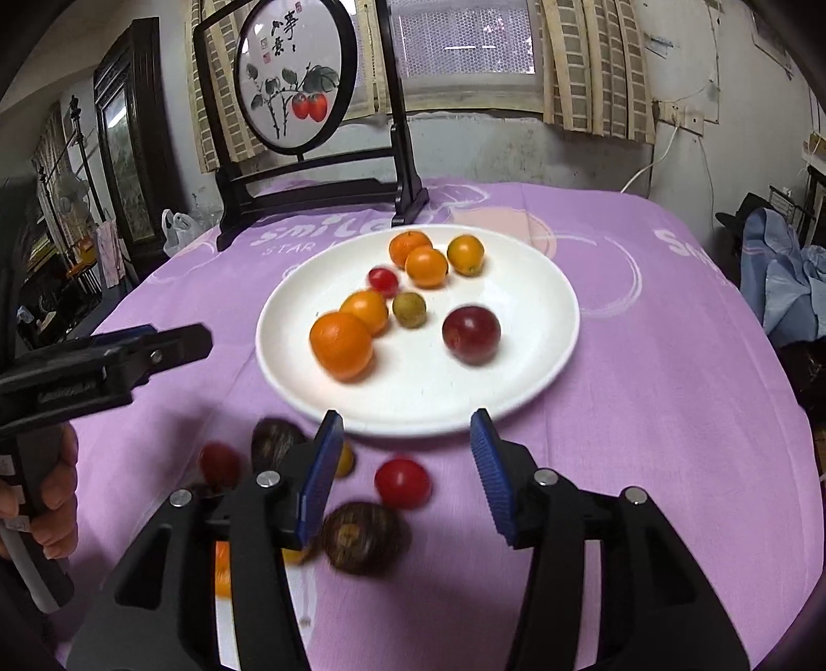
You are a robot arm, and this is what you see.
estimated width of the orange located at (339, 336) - 4.5 centimetres.
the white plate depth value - 20.7 centimetres.
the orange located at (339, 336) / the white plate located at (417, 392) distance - 6.2 centimetres.
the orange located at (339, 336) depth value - 20.0 centimetres.
